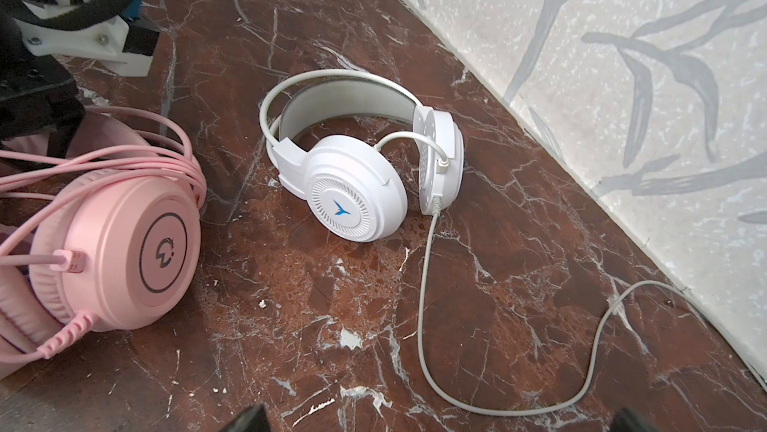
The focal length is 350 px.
> If someone accidentally deleted half the image and the cups at x=113, y=256 vanished, which half went, right or left?
[A] right
[B] left
B
> If you number the objects in this photo along a horizontal line so that the cups at x=113, y=256 gets a smaller number than the white headphones at x=353, y=181, do you start counting from the left or right?
[A] left
[B] right
A
> Which edge of the image, right or left, is the gripper closer to than the white headphones at x=353, y=181 is?
[A] left
[B] right
B
